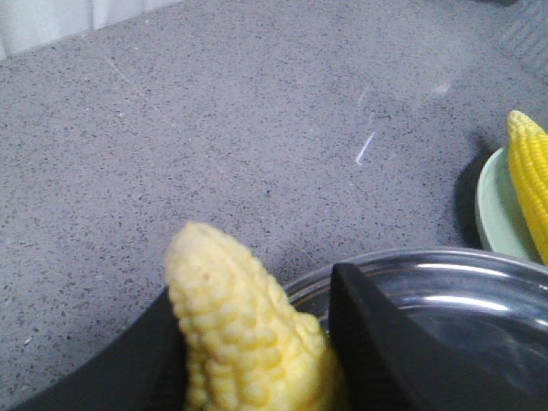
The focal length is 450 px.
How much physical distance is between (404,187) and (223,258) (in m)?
0.296

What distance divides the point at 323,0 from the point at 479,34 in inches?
7.35

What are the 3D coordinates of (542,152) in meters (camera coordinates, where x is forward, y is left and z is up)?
(0.341, -0.199, 0.040)

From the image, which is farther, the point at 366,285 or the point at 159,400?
the point at 366,285

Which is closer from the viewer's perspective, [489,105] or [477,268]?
[477,268]

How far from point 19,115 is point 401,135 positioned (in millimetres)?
300

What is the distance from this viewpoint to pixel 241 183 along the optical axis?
0.328 meters

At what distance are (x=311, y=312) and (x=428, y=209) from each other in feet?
0.785

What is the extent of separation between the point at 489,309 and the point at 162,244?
0.189m

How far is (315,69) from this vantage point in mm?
418

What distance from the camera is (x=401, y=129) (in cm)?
39.9

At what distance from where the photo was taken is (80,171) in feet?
0.989

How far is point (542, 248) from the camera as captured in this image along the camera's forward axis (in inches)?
12.87

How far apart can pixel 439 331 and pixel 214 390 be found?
0.370 ft

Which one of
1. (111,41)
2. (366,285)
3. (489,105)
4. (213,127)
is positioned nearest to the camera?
(366,285)

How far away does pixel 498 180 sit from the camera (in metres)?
0.362

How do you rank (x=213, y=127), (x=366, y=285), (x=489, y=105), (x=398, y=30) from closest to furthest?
1. (x=366, y=285)
2. (x=213, y=127)
3. (x=489, y=105)
4. (x=398, y=30)

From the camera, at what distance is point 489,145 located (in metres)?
0.415

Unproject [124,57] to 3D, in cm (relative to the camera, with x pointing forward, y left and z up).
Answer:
(36.8, 12.3, 12.2)

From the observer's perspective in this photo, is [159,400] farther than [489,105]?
No

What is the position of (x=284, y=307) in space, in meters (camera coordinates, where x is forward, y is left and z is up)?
(0.097, -0.002, -0.022)

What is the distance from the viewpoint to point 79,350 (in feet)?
0.799

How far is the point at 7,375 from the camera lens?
230 mm
